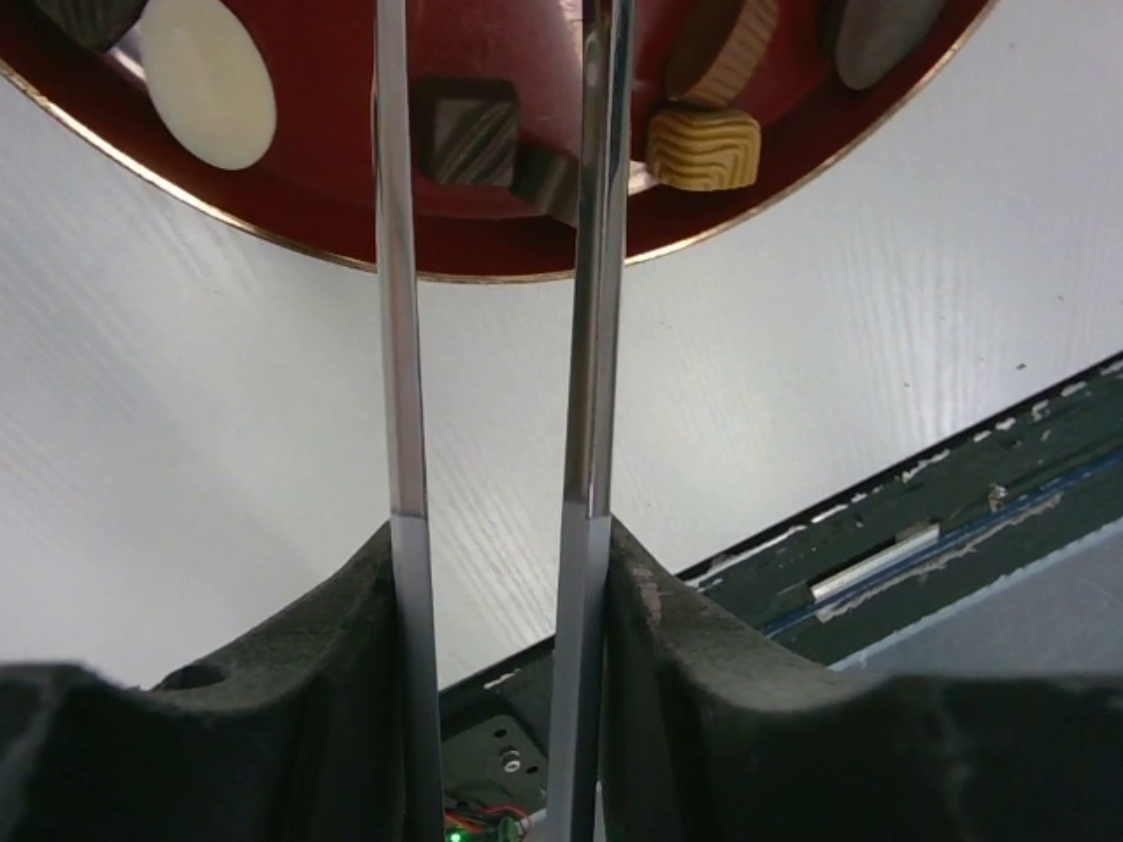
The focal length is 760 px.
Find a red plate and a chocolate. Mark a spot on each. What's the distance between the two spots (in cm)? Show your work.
Red plate: at (297, 200), depth ≈ 20.3 cm
Chocolate: at (462, 109), depth ≈ 19.4 cm
Offset in the image plane ≈ 4.9 cm
Depth offset = 20.3 - 19.4 = 0.9 cm
Total distance = √(offset in the image plane² + depth offset²) = √(4.9² + 0.9²) = 5.0 cm
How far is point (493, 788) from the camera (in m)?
0.391
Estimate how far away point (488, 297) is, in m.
0.245
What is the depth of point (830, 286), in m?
0.276
